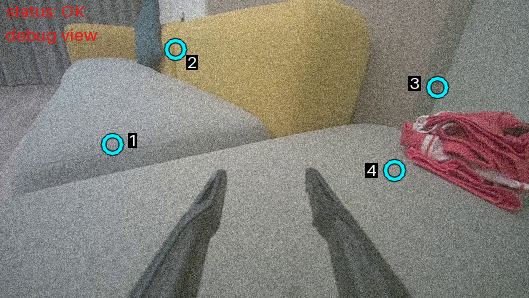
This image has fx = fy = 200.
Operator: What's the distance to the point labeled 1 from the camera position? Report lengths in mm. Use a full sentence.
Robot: The distance from the camera to the point labeled 1 is 373 mm.
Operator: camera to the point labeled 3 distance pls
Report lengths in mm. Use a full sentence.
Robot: Looking through the camera, the point labeled 3 is about 691 mm away.
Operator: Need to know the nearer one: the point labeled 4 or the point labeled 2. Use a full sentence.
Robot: Depth-wise, of the point labeled 4 and the point labeled 2, the nearer is the point labeled 4.
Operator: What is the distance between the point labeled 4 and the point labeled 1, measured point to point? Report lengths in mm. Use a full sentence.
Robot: The point labeled 1 lies at a distance from the point labeled 4 of about 482 mm.
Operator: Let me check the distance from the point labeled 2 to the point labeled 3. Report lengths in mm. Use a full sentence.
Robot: The straight-line distance between the point labeled 2 and the point labeled 3 is 1377 mm.
